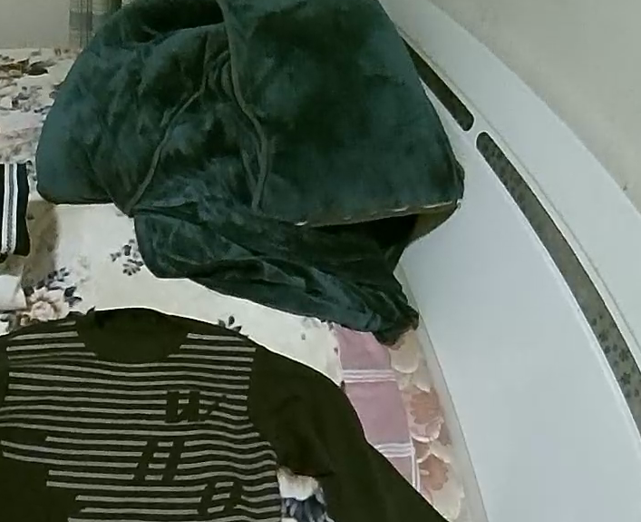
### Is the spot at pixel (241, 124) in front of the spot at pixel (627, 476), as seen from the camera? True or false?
false

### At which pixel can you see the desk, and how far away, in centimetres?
not in frame

